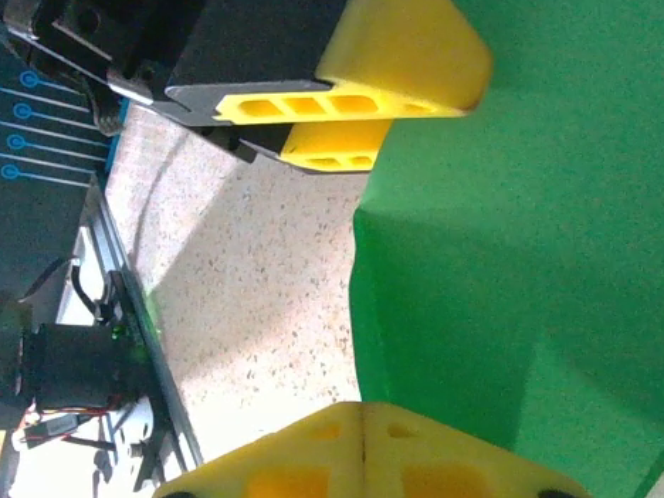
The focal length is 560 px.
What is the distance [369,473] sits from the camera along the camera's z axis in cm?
6.8

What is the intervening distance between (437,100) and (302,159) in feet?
0.199

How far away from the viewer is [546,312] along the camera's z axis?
11.2 cm

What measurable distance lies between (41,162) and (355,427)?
2.231 ft

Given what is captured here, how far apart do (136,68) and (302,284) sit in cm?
14.2

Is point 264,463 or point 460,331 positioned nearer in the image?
point 264,463

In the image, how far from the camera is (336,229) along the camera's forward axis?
0.793 feet

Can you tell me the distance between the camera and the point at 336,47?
4.35 inches

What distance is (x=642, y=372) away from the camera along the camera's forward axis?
103 millimetres

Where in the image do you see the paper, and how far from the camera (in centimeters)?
(609, 163), 10.6 centimeters

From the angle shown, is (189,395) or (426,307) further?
(189,395)

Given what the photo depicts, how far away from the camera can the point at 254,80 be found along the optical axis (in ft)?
0.375

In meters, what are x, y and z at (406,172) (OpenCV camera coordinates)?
(0.019, -0.019, 0.138)

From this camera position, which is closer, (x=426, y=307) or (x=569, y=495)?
(x=569, y=495)

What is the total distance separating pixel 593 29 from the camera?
0.109m

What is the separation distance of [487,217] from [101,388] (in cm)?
36.8

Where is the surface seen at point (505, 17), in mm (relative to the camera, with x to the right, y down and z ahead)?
(40, -53, 123)

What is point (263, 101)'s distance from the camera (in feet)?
0.406
